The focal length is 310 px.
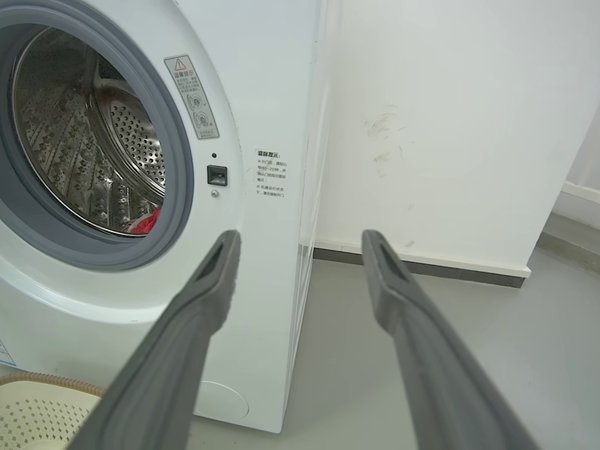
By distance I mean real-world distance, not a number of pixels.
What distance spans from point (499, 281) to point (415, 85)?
26.88 inches

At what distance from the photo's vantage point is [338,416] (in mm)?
602

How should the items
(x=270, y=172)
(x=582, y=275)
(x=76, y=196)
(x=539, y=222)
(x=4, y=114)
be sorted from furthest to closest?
(x=582, y=275), (x=539, y=222), (x=76, y=196), (x=4, y=114), (x=270, y=172)

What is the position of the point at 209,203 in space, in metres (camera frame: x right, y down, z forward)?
(-0.109, -0.026, 0.365)

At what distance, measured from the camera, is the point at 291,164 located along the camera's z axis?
309 millimetres

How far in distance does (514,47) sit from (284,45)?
747 millimetres

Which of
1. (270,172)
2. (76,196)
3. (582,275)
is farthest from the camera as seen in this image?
(582,275)

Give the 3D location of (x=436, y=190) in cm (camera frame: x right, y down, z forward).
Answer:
(40.0, -10.2, 90.7)

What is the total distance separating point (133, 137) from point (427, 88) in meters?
0.755

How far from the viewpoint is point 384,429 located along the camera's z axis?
585 mm

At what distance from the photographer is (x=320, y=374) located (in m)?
0.684

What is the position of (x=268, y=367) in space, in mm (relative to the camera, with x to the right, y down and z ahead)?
(-47, 211, 458)

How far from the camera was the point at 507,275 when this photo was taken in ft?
3.220

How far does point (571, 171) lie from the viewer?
1.258 meters

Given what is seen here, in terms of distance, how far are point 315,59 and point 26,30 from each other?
37.8cm

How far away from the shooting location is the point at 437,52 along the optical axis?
0.752m

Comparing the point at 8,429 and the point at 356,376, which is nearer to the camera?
the point at 8,429

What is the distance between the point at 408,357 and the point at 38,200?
2.025 ft

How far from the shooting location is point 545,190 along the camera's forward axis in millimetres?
857

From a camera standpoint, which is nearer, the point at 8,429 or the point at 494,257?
the point at 8,429

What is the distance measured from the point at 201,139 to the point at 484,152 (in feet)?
2.624

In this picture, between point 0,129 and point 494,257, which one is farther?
point 494,257

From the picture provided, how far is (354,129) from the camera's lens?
87.2 centimetres
